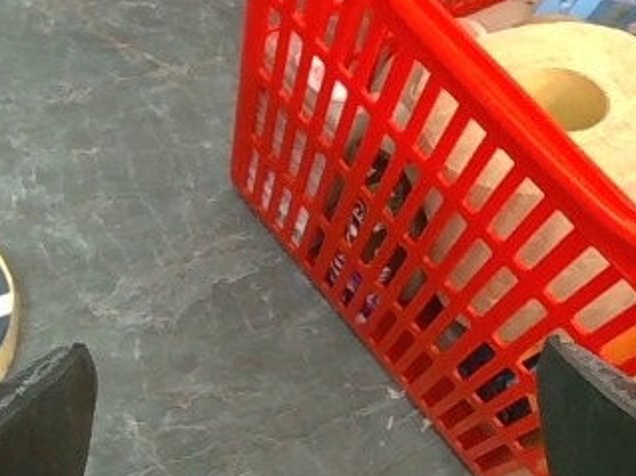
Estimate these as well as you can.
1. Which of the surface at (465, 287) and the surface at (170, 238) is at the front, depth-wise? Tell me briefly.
The surface at (465, 287).
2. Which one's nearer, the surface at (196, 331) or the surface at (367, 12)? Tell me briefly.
The surface at (367, 12) is nearer the lens.
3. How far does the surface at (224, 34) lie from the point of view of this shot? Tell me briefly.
That's 58.6 cm.
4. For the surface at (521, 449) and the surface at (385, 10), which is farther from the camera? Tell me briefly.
The surface at (521, 449) is the farther one.
